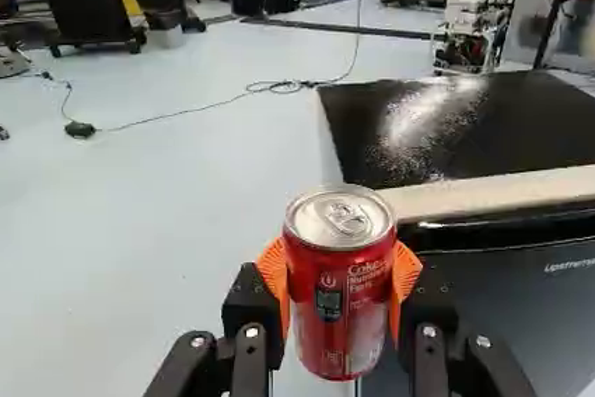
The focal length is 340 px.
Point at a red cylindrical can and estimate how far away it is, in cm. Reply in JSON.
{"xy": [338, 229], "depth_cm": 16.0}
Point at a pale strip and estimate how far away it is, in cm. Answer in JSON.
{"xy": [590, 181], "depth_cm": 38.5}
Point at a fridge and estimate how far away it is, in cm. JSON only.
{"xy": [562, 216], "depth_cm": 35.2}
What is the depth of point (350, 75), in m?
3.02
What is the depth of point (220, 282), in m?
1.21
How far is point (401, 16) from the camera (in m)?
4.94
